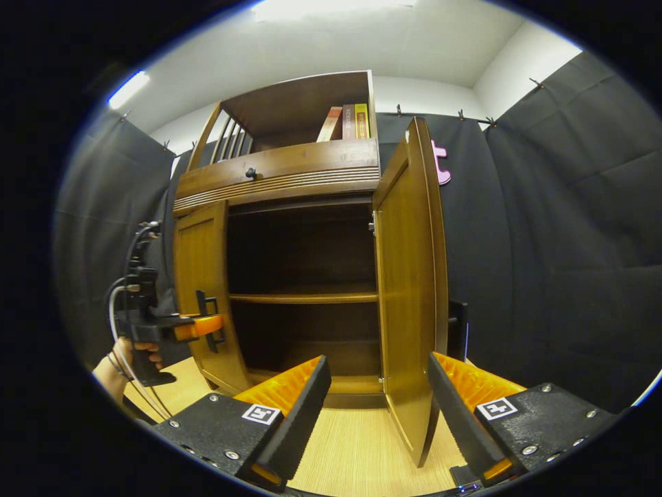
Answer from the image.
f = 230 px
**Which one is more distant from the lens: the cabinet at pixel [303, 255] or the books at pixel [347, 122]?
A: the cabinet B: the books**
A

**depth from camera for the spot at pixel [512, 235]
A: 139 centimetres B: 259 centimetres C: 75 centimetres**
C

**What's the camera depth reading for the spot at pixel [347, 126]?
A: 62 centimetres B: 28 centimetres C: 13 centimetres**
A

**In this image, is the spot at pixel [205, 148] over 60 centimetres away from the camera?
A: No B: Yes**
B

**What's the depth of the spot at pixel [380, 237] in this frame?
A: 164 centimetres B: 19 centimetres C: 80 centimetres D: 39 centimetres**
D

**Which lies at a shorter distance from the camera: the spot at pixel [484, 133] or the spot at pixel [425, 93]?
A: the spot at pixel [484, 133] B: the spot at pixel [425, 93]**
A

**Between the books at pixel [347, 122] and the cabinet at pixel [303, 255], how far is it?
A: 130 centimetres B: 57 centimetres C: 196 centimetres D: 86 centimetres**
B

